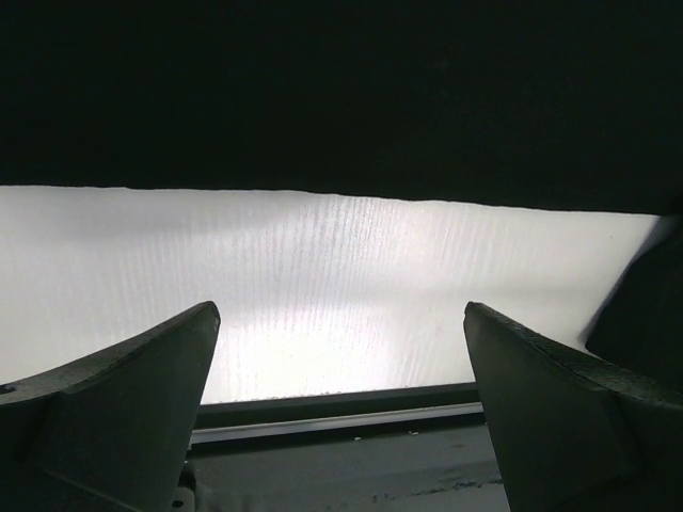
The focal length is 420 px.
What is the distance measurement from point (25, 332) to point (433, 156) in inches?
7.79

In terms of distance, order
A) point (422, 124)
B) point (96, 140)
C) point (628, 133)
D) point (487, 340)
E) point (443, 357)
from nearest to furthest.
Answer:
point (487, 340) < point (96, 140) < point (422, 124) < point (628, 133) < point (443, 357)

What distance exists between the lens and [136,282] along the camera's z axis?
18.4 centimetres

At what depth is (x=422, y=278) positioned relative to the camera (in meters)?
0.222

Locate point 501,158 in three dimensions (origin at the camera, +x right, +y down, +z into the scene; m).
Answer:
(0.075, -0.050, 0.199)

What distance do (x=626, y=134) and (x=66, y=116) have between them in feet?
0.824

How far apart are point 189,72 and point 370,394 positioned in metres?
0.193

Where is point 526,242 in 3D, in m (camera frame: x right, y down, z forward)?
(0.100, -0.011, 0.228)

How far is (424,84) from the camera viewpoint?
0.573 ft

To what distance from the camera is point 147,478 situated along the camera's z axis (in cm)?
9.8

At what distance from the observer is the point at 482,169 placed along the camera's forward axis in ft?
0.654

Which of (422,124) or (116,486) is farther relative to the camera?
(422,124)

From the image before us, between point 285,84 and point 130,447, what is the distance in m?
0.133

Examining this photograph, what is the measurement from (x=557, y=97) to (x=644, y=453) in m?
0.177

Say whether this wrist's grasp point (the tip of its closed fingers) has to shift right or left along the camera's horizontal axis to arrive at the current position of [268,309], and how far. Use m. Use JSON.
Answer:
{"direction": "left", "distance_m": 0.036}

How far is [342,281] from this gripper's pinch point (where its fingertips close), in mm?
61

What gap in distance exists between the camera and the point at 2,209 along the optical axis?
15.8cm

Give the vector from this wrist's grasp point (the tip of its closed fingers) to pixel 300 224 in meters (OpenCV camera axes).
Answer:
(-0.018, -0.034, 0.042)

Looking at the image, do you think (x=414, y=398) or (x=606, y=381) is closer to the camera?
(x=606, y=381)

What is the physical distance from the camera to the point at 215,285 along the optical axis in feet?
0.638

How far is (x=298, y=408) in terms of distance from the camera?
24.3 centimetres

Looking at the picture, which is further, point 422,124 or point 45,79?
point 422,124

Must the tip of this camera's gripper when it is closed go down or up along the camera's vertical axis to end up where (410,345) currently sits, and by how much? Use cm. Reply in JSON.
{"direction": "down", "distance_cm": 3.0}

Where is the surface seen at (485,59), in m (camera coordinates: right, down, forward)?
(0.060, -0.086, 0.176)

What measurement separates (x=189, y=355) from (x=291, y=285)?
86 millimetres

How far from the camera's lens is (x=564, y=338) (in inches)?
10.76

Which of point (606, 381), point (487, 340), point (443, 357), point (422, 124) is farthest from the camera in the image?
point (443, 357)
